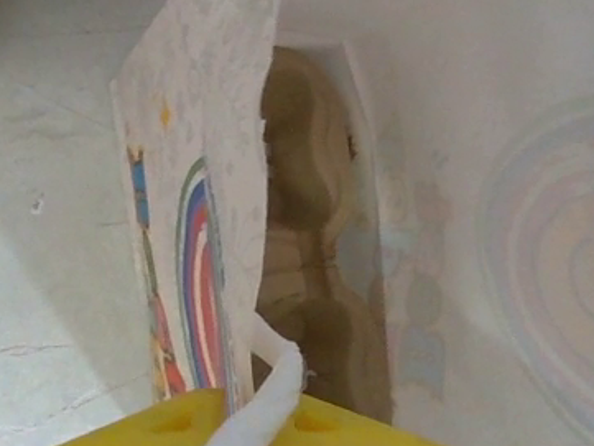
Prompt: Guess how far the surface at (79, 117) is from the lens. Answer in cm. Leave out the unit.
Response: 31.9

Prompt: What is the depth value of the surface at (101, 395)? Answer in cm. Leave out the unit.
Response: 32.9

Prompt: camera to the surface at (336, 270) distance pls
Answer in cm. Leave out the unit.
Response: 32.1

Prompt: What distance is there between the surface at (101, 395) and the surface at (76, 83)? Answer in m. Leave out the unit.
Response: 0.160

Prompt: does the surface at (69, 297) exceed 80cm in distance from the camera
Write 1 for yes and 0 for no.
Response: 0

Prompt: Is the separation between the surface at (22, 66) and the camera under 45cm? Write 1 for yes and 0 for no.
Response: 1

